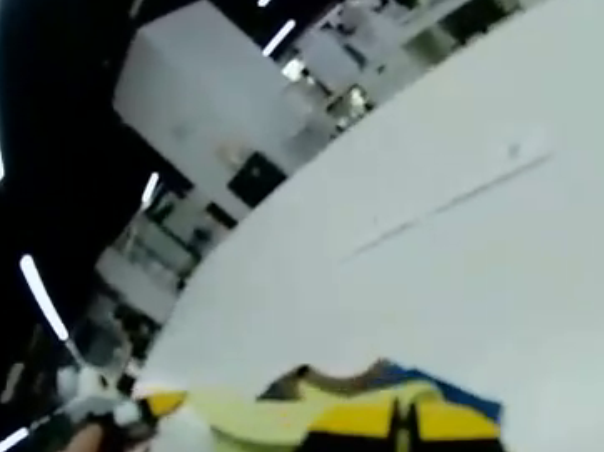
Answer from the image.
| the spot at pixel (529, 127) distance from viewpoint | 305 millimeters. |
| the spot at pixel (329, 192) camera range | 723 millimeters. |
| the spot at pixel (364, 144) distance from viewpoint | 770 millimeters. |
| point-to-point distance the spot at pixel (546, 306)–the spot at pixel (364, 144) | 640 millimeters. |
